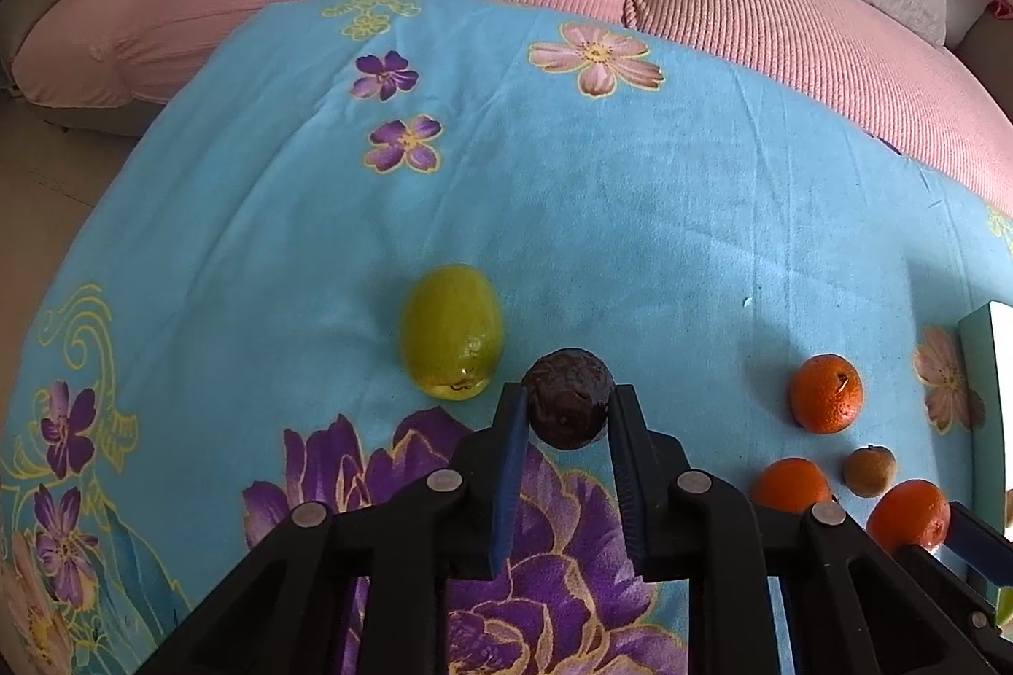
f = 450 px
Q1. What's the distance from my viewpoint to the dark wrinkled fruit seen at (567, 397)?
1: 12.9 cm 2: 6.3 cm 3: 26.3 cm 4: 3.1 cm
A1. 1

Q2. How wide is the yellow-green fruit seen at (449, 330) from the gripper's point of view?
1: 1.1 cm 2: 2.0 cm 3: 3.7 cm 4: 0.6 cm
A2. 3

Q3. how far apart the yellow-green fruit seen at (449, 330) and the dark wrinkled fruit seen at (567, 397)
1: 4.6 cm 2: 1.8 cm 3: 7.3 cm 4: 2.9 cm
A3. 1

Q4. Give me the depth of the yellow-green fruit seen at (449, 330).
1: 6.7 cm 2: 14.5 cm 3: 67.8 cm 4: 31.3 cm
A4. 2

